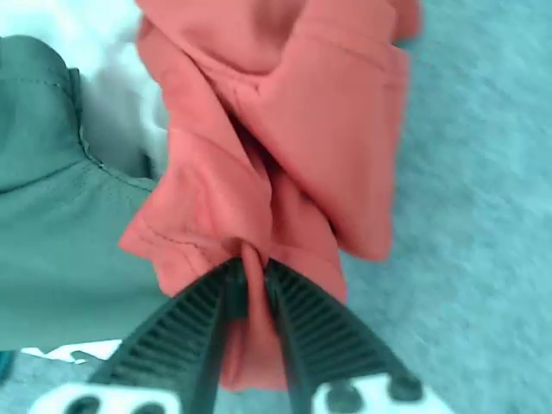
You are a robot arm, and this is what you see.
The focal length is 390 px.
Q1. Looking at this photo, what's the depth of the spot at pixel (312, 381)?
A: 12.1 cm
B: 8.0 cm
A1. B

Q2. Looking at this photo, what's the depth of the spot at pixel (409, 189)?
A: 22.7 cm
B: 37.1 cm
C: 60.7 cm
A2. A

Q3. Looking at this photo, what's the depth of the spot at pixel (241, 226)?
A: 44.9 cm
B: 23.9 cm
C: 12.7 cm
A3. C

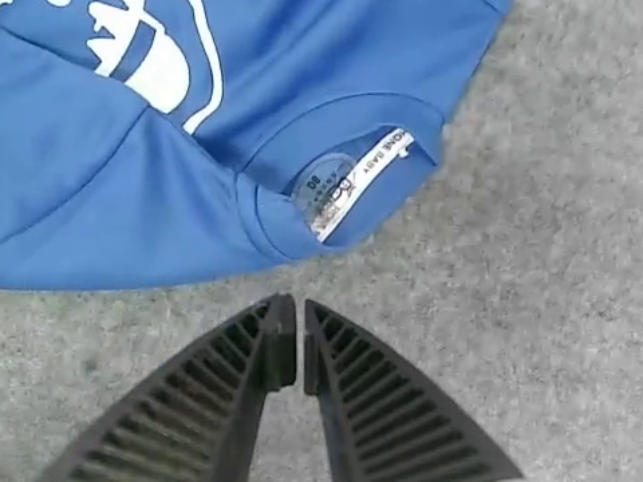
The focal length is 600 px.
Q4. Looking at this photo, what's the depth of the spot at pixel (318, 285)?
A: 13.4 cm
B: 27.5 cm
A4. B

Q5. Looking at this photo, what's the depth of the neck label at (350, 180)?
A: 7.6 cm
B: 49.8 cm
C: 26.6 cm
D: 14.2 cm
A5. C

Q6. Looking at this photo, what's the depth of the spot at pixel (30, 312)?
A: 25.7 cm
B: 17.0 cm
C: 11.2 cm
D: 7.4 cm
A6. A

